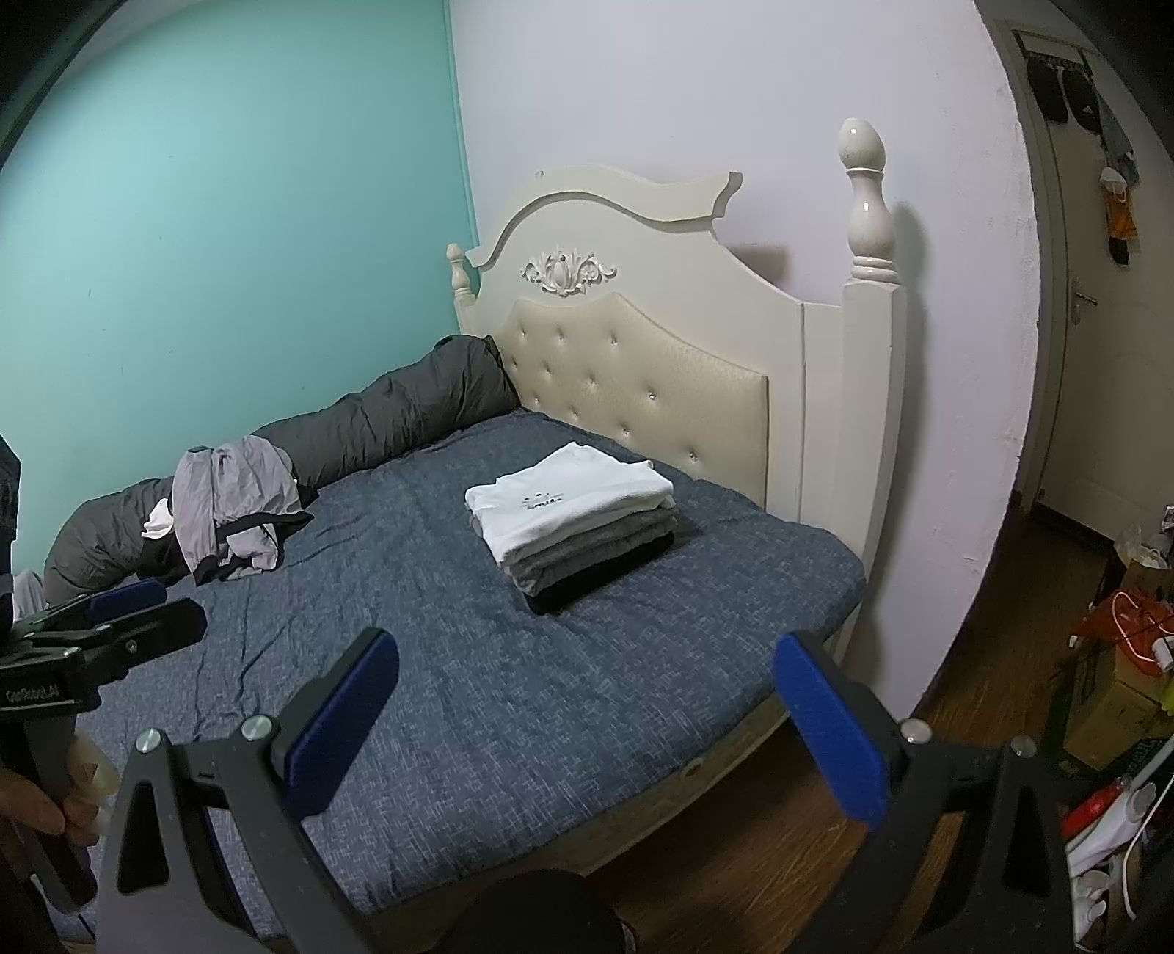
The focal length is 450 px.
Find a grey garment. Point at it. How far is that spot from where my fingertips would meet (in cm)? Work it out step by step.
Where the fingertips would meet: at (585, 621), depth ≈ 12.9 cm
Grey garment: at (580, 551), depth ≈ 54.9 cm
Ahead = object depth − fingertip depth = 54.9 − 12.9 = 42.0 cm
Right of the fingertips ≈ -0.2 cm
Down from the fingertips ≈ 2.9 cm
Distance = √(ahead² + right² + down²) = √(42.0² + (-0.2)² + 2.9²) = 42.1 cm
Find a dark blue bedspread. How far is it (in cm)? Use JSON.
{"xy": [519, 723], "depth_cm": 42.4}
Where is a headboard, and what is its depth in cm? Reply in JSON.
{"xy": [629, 329], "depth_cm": 78.6}
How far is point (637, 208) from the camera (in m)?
0.624
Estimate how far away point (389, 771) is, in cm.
38.3
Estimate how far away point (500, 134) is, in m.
1.007
